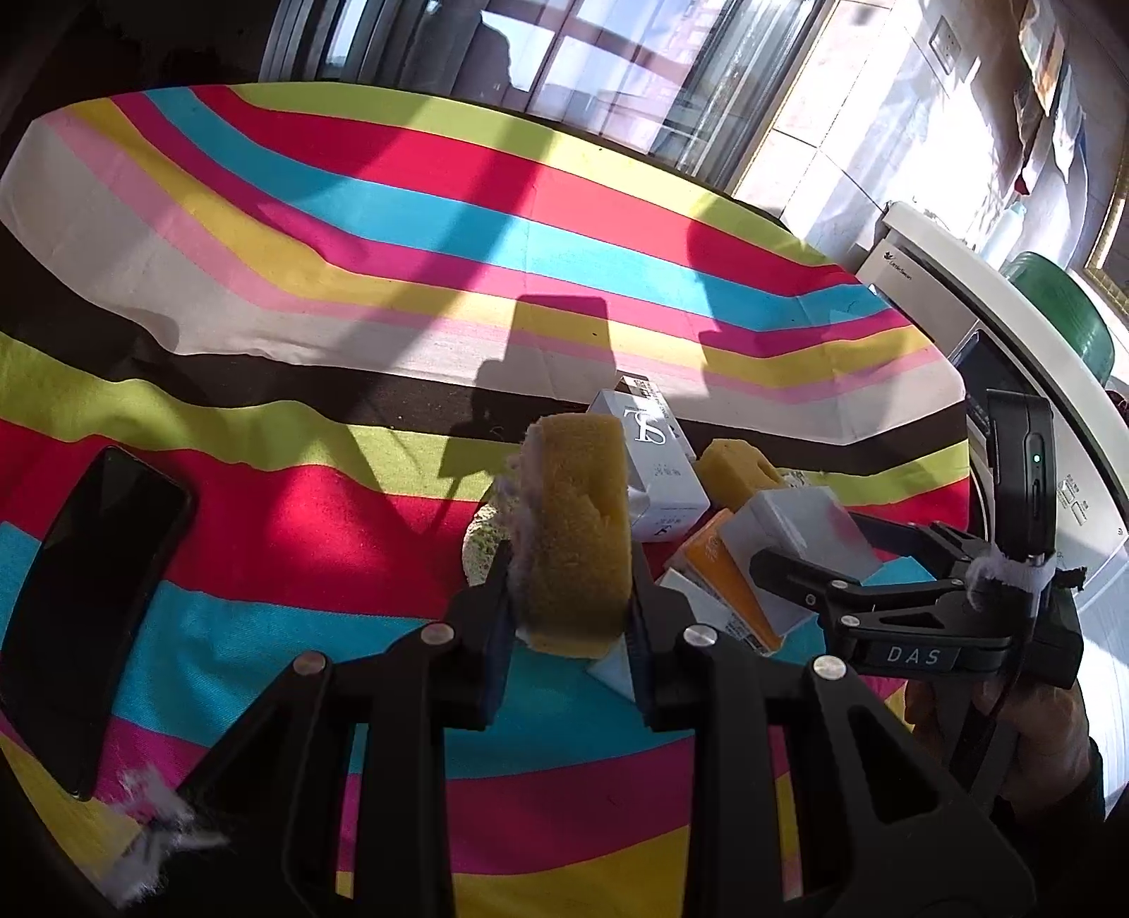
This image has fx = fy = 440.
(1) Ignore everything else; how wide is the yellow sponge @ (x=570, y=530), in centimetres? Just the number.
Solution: 2.9
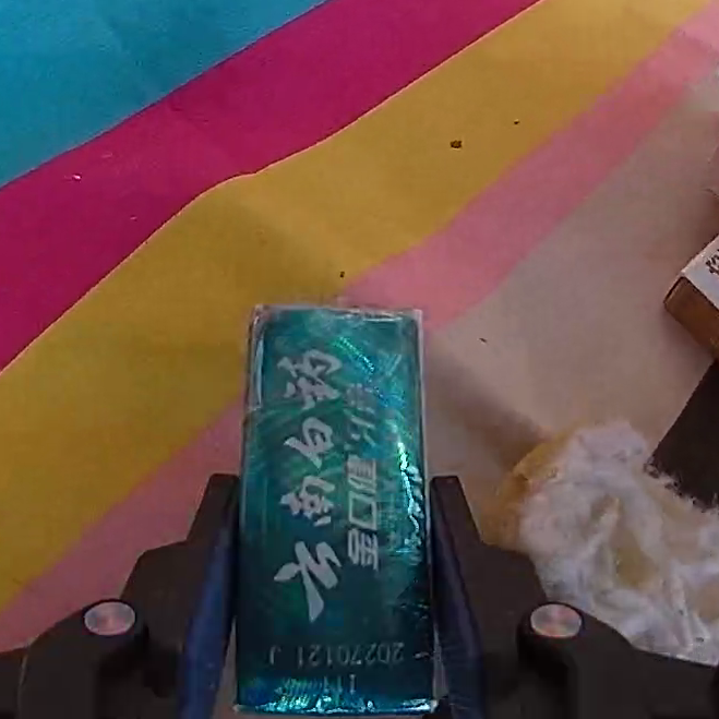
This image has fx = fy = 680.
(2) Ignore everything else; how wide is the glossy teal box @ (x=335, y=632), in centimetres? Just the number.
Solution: 2.9
